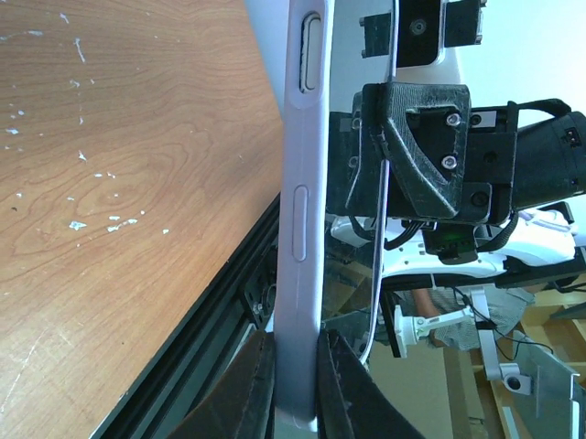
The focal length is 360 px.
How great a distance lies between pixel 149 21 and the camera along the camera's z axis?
0.374m

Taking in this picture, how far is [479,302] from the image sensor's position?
2.539 ft

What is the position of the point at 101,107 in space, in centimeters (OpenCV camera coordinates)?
(-15.7, -9.4, 29.5)

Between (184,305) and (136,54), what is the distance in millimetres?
250

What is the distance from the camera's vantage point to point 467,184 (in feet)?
0.581

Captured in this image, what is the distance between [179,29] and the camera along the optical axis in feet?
1.387

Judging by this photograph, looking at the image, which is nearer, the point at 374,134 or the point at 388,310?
the point at 374,134

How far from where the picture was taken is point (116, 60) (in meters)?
0.321

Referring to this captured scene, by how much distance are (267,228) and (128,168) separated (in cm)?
27.1

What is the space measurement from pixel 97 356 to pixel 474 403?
13.002 ft

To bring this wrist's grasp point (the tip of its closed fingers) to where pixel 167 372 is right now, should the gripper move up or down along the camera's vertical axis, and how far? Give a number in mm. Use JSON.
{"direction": "down", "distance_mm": 99}

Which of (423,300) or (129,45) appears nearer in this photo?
(129,45)

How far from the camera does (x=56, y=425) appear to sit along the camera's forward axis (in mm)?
220

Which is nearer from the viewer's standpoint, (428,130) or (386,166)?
(386,166)

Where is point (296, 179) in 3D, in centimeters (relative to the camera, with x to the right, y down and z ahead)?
(0.1, -1.0, 8.5)

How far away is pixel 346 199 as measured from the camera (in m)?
0.121

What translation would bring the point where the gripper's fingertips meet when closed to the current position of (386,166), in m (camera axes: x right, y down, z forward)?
(0.037, -0.056, 0.047)

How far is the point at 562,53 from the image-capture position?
1.855 feet

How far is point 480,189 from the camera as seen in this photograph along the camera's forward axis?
17.3 centimetres

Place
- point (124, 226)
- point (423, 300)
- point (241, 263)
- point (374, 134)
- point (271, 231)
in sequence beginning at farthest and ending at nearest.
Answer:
point (423, 300) → point (271, 231) → point (241, 263) → point (124, 226) → point (374, 134)

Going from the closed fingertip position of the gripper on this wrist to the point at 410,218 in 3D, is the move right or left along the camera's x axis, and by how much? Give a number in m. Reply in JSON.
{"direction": "right", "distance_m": 0.061}

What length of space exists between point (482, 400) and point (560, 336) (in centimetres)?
96.4

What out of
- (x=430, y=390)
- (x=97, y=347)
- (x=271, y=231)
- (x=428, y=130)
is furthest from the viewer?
(x=430, y=390)

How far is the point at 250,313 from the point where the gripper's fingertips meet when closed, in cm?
36.3

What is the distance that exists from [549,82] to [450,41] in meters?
0.539

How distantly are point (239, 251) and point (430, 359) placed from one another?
11.869 ft

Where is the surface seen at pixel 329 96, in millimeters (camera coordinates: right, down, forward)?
(9, -29, 84)
